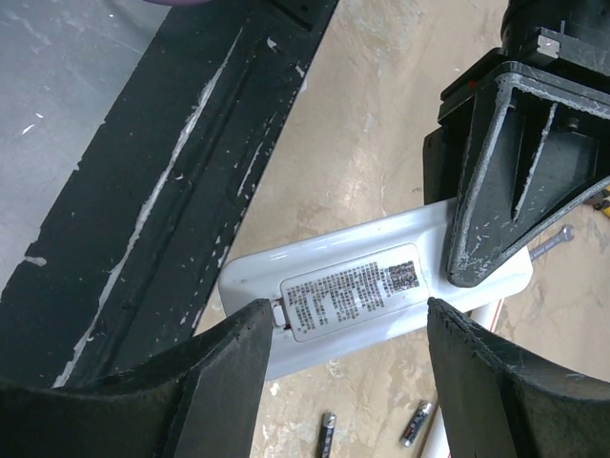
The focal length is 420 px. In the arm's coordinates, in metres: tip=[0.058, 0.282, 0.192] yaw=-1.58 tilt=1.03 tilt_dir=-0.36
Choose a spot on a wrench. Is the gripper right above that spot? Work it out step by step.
Wrench: at (562, 238)
Spot straight below the gripper: (344, 307)
Gap right in the image ≈ 0.401 m
Gap up in the image ≈ 0.067 m
Image right, in the arm's axes = (cos(yaw), sin(yaw)) = (cos(-1.58), sin(-1.58)) = (-0.009, -1.000)
Image up, in the arm's axes = (-sin(yaw), cos(yaw)) = (1.000, -0.009)
Move = gap right × image right + gap up × image up = 0.401 × (-0.009, -1.000) + 0.067 × (1.000, -0.009) = (0.063, -0.402) m
Goal = tip + move = (0.058, 0.282) + (0.063, -0.402) = (0.121, -0.120) m
Length of the move = √(0.063² + (-0.402)²) = 0.407 m
Lined up (within 0.02 m)? 0.407 ≥ 0.02, so no
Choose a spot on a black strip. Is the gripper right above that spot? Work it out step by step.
Black strip: at (43, 314)
Spot straight below the gripper: (344, 307)
Gap right in the image ≈ -0.109 m
Gap up in the image ≈ -0.010 m
Image right, in the arm's axes = (cos(yaw), sin(yaw)) = (cos(-1.58), sin(-1.58)) = (-0.009, -1.000)
Image up, in the arm's axes = (-sin(yaw), cos(yaw)) = (1.000, -0.009)
Move = gap right × image right + gap up × image up = -0.109 × (-0.009, -1.000) + (-0.010) × (1.000, -0.009) = (-0.009, 0.109) m
Goal = tip + move = (0.058, 0.282) + (-0.009, 0.109) = (0.049, 0.391) m
Length of the move = √((-0.009)² + 0.109²) = 0.109 m
Lined up (within 0.02 m)? 0.109 ≥ 0.02, so no
